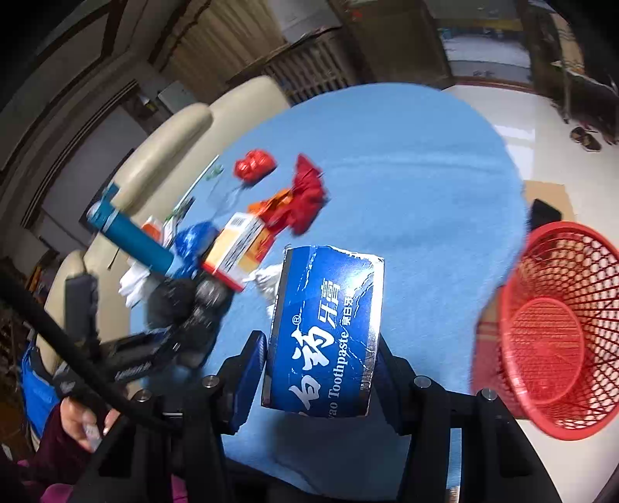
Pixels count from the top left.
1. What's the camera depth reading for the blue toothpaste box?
Depth: 9.6 cm.
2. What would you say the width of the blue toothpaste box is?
I'd estimate 4.6 cm.
